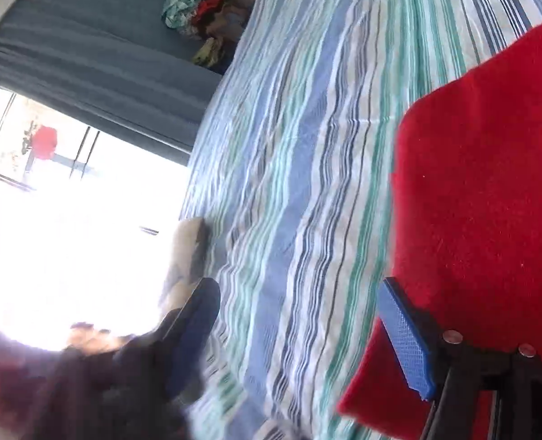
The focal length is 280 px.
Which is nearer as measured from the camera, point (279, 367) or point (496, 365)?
point (496, 365)

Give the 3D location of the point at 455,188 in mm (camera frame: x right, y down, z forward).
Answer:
(98, -16, 124)

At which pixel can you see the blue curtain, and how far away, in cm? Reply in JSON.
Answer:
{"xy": [98, 48], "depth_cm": 126.0}

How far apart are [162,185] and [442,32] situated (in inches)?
77.70

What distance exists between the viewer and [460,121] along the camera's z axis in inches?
5.04

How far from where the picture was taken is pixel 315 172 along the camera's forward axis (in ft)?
0.896

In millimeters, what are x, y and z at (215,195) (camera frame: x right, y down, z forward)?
(-113, -48, 557)

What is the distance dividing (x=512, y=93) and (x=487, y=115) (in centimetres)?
2.5

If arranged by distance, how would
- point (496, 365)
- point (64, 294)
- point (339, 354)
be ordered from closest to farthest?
point (496, 365), point (339, 354), point (64, 294)

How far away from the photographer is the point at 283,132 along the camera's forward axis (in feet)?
1.203

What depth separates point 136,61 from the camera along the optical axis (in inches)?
54.95

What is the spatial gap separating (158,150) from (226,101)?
41.78 inches

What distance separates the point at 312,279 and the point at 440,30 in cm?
25.0

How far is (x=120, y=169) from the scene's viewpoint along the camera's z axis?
176.0 cm

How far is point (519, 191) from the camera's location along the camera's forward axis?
97 mm

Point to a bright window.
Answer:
[44, 215]

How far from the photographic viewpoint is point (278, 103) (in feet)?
1.375

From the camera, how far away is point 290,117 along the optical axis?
0.365m

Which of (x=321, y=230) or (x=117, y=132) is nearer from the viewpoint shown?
(x=321, y=230)
